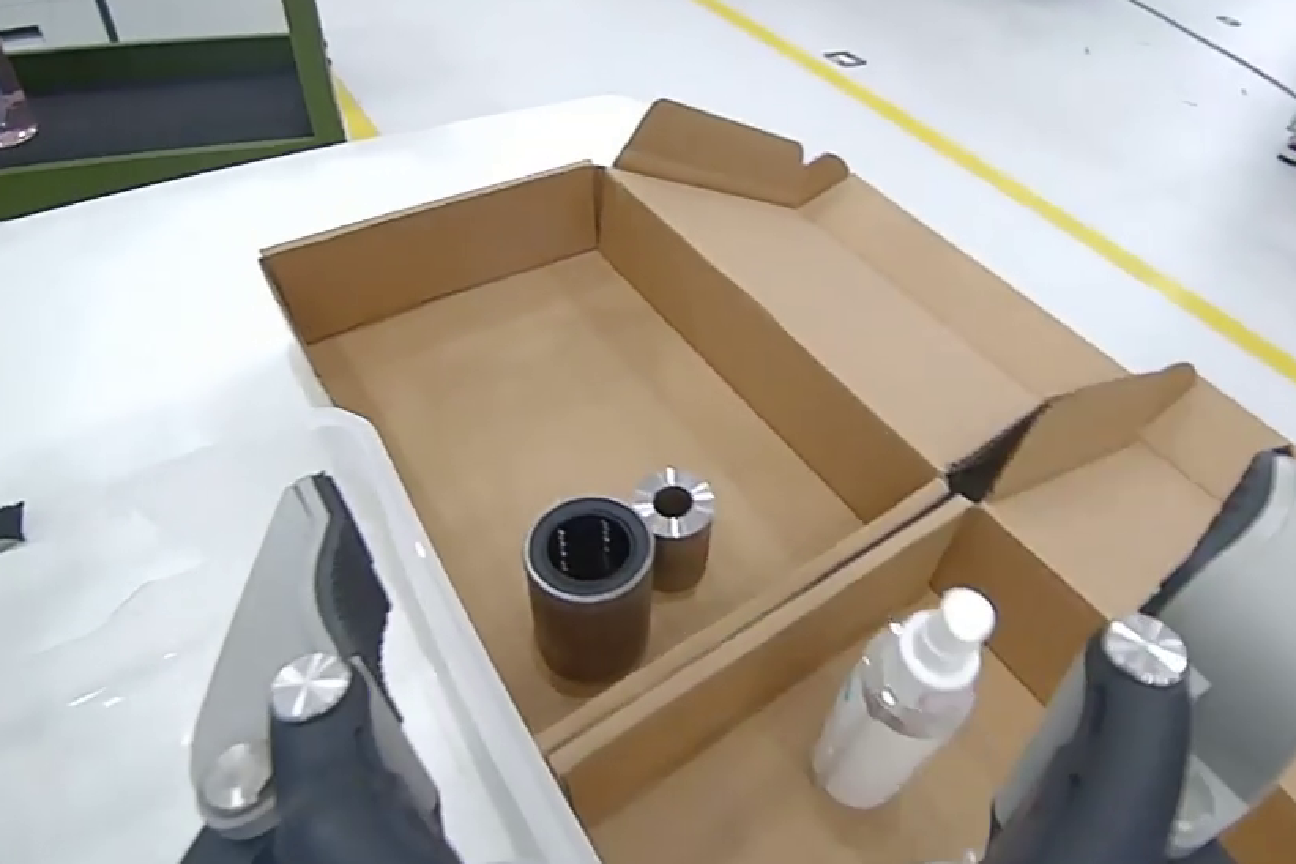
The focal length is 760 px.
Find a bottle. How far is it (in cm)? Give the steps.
Position in the image: (908, 691)
Edges: (857, 665), (959, 728)
Size in the image = √((959 − 857)² + (728 − 665)²) = 120 px
True size ≈ 3.9 cm
Depth = focal length × true size ÷ size in the image = 760 × 3.9 ÷ 120 = 24.7 cm
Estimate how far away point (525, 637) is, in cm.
34.3
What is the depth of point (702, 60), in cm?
225.6
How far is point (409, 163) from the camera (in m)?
0.586
